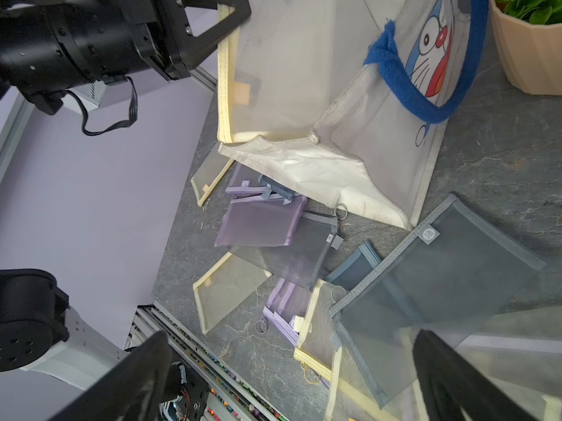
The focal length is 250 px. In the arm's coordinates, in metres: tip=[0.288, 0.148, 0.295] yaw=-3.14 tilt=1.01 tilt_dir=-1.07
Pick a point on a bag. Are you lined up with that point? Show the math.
Bag: pixel (350, 148)
Spot straight below the gripper: (431, 324)
Error right in the image ≈ -0.009 m
Error up in the image ≈ 0.137 m
Image right, in the arm's axes = (cos(yaw), sin(yaw)) = (cos(-3.14), sin(-3.14)) = (-1.000, -0.002)
Image up, in the arm's axes = (-sin(yaw), cos(yaw)) = (0.002, -1.000)
Move = error right × image right + error up × image up = -0.009 × (-1.000, -0.002) + 0.137 × (0.002, -1.000) = (0.009, -0.137) m
Target = tip + move = (0.288, 0.148) + (0.009, -0.137) = (0.297, 0.011) m
Length of the move = √(0.009² + (-0.137)²) = 0.137 m
Lined up (within 0.02 m)? 0.137 ≥ 0.02, so no
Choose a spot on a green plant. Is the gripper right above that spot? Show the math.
Green plant: pixel (538, 5)
Spot straight below the gripper: (431, 324)
Error right in the image ≈ 0.149 m
Error up in the image ≈ 0.251 m
Image right, in the arm's axes = (cos(yaw), sin(yaw)) = (cos(-3.14), sin(-3.14)) = (-1.000, -0.002)
Image up, in the arm's axes = (-sin(yaw), cos(yaw)) = (0.002, -1.000)
Move = error right × image right + error up × image up = 0.149 × (-1.000, -0.002) + 0.251 × (0.002, -1.000) = (-0.148, -0.251) m
Target = tip + move = (0.288, 0.148) + (-0.148, -0.251) = (0.140, -0.103) m
Length of the move = √((-0.148)² + (-0.251)²) = 0.291 m
Lined up (within 0.02 m)? 0.291 ≥ 0.02, so no
